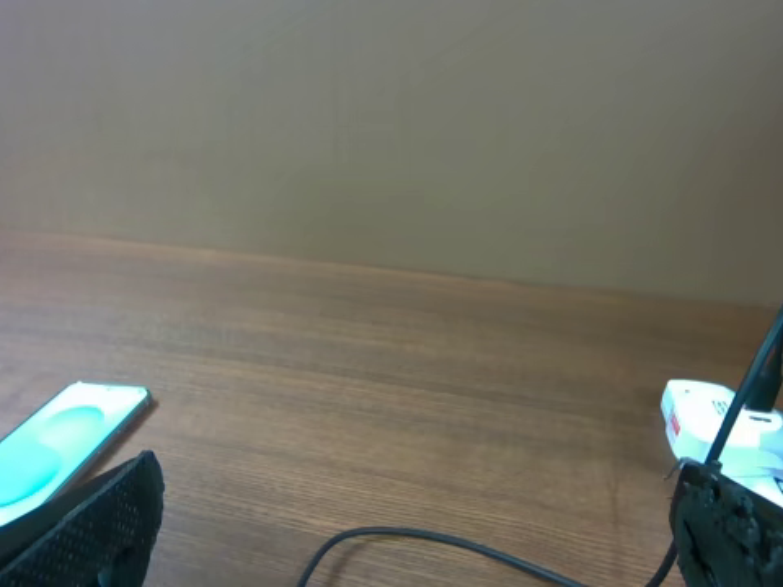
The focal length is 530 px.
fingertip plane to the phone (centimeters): 18.8
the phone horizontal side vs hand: left
